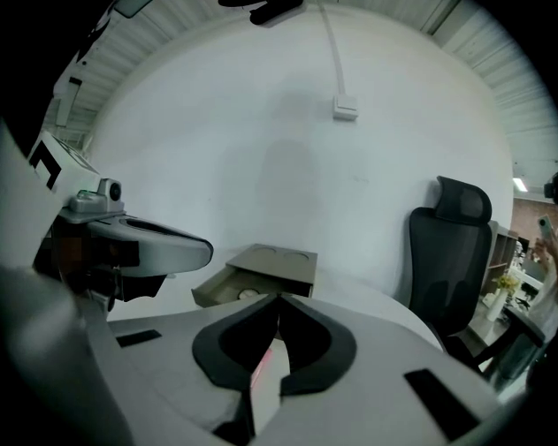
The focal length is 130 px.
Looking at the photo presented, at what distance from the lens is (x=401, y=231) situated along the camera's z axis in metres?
0.425

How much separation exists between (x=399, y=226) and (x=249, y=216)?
594mm

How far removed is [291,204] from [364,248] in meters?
0.334

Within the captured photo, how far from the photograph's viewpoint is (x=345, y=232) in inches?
18.08

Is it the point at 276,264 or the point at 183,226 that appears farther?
the point at 183,226

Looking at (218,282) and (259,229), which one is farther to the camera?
(259,229)

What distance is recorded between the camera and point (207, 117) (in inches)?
17.18

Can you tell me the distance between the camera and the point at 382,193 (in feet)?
1.351

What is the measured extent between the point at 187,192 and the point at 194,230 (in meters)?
0.179

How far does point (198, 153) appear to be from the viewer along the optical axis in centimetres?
47.3

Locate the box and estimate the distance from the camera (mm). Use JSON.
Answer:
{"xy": [273, 261], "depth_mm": 369}

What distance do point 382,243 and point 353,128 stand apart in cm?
44.7

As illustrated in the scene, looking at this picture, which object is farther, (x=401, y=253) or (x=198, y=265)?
(x=401, y=253)

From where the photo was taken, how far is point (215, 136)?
451mm

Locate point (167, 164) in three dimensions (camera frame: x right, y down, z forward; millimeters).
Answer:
(-536, -284, 504)

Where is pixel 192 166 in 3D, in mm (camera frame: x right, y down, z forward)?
(-371, -244, 489)

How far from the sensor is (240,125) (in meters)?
0.431

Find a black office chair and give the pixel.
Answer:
[453, 254]

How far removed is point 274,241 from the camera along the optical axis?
0.502 m
